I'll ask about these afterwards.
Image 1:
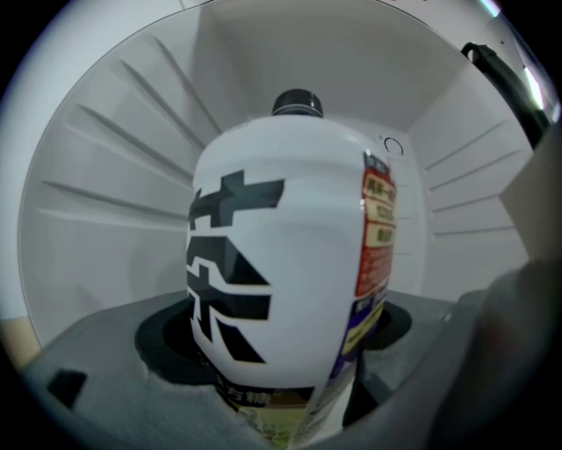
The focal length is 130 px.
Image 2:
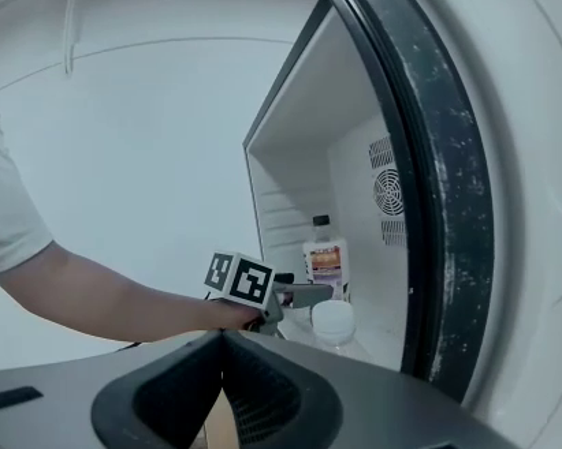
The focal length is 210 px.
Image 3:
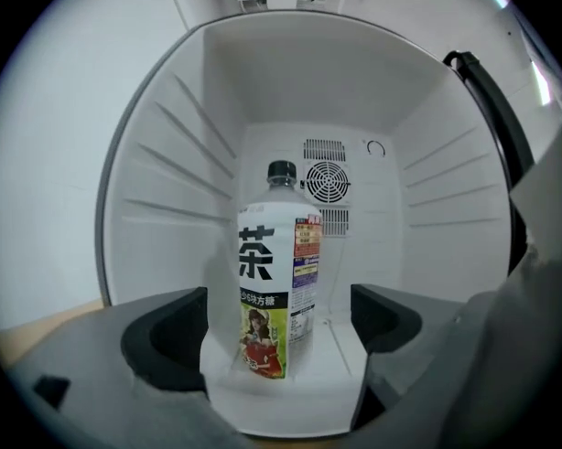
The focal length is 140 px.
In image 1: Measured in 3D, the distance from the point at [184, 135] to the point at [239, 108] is 5.4 inches.
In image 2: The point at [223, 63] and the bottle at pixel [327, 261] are 46.1 inches apart.
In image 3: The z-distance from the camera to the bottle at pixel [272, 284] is 3.9 inches.
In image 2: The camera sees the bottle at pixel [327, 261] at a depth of 14.7 inches.
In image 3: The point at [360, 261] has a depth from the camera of 9.4 inches.
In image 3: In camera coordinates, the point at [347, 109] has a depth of 8.1 inches.
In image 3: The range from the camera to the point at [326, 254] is 9.6 inches.
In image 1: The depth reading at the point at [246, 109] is 7.8 inches.
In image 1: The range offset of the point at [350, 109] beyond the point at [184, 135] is 3.4 inches.
